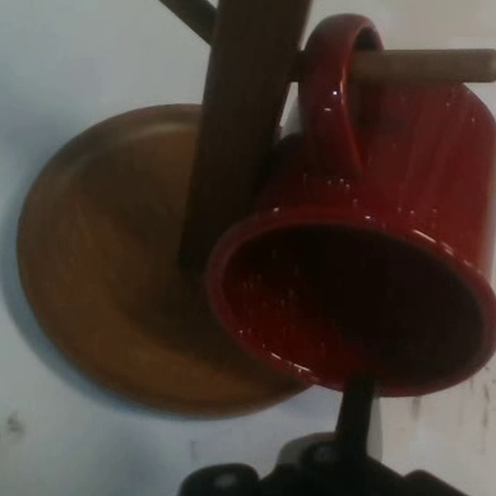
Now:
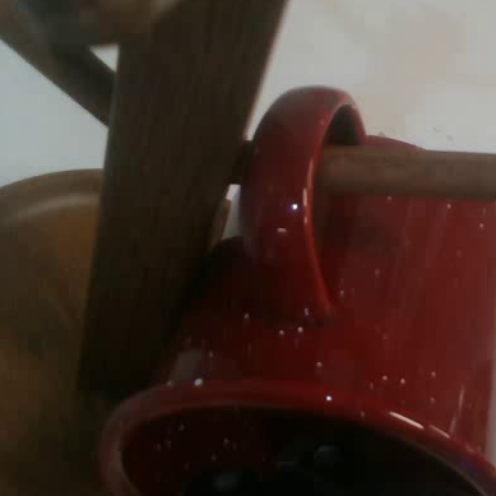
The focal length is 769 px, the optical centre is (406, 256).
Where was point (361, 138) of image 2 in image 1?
[379, 48]
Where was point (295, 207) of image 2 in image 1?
[335, 93]
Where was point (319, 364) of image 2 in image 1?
[355, 200]
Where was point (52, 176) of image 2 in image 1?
[147, 109]
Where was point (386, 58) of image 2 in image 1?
[409, 14]
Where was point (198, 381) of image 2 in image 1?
[276, 209]
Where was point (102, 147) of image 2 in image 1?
[180, 91]
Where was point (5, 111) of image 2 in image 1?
[104, 64]
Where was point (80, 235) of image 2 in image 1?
[171, 154]
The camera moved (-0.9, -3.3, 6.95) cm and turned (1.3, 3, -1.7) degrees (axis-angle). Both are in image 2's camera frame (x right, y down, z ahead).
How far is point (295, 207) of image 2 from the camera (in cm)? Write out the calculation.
In image 1: (335, 93)
Lens distortion: small
Without the rotation = (335, 93) rotated by (-1.3, -3, 1.7) degrees = (299, 108)
Shift in y = 108 − 207 = -99 px
Pixels from centre = 108 − 256 = -148 px
Depth = (focal length × move down − pixels from centre × move ahead) ÷ shift = (769 × (-3.3) − (-148) × 6.95) ÷ (-99) = (-2537.7 − (-1028.6)) ÷ (-99) = -1509.1 ÷ (-99) = 15.2 cm
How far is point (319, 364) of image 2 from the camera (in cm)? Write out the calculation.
In image 1: (355, 200)
Lens distortion: small
Without the rotation = (355, 200) rotated by (-1.3, -3, 1.7) degrees = (316, 215)
Shift in y = 215 − 364 = -149 px
Pixels from centre = 215 − 256 = -41 px
Depth = (focal length × move down − pixels from centre × move ahead) ÷ shift = (769 × (-3.3) − (-41) × 6.95) ÷ (-149) = (-2537.7 − (-284.95)) ÷ (-149) = -2252.75 ÷ (-149) = 15.1 cm
